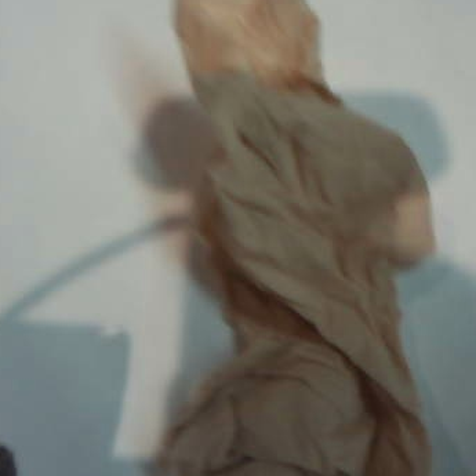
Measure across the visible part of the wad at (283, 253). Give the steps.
Real span ≈ 6.3 cm
Edge pixels: (186, 249), (421, 259)
Apparent span = sqrt((421 - 186)^2 + (259 - 249)^2) = 235 px
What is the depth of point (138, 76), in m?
0.187
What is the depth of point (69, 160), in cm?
18.1
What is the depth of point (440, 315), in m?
0.162
